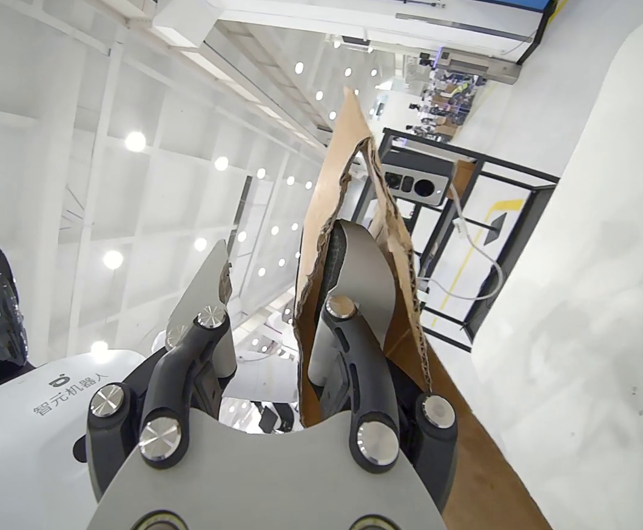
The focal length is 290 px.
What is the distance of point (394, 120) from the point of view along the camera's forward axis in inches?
218.63

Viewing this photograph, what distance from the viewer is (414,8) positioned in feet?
8.959

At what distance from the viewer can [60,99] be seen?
2.031 metres

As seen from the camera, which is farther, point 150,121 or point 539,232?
point 150,121

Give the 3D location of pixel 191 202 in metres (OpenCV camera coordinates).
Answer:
(-1.878, -0.855, 3.834)

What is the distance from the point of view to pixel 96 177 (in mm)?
2590

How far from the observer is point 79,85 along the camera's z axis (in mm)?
2127

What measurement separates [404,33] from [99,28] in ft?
9.911

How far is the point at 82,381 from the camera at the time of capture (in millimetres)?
296

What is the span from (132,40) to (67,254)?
7.419 feet

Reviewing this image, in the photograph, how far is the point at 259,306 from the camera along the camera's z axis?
20.668ft

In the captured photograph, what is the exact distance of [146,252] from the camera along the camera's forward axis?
11.360ft

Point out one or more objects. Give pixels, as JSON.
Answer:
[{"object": "cardboard layers", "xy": [329, 202]}]

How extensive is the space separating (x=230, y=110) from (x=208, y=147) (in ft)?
2.146

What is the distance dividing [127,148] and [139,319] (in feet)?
7.478

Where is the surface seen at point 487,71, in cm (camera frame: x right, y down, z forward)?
(211.7, -245.4, 366.6)

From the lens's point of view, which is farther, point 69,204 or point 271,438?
point 69,204

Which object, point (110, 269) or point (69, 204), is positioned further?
point (110, 269)
